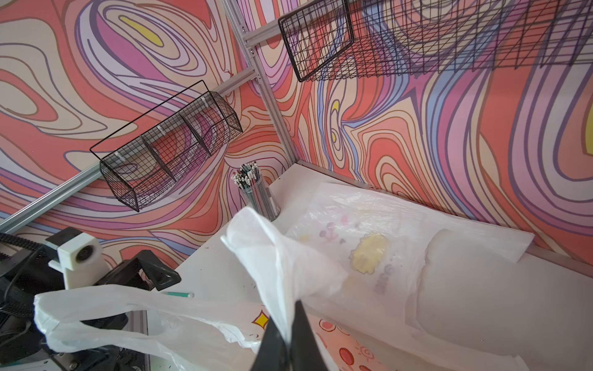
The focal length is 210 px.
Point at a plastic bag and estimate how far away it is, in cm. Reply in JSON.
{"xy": [371, 229], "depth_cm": 53.0}
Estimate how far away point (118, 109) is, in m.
0.575
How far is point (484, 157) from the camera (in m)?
0.387
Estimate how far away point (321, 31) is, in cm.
49.0
